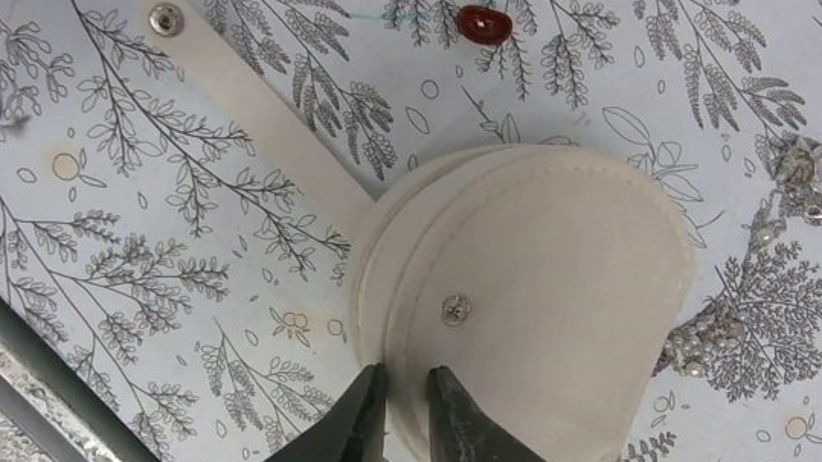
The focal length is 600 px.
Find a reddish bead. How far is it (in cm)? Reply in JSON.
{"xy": [485, 26], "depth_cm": 19.8}
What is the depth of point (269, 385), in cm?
22.1
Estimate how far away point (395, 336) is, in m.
0.148
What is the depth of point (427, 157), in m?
0.211
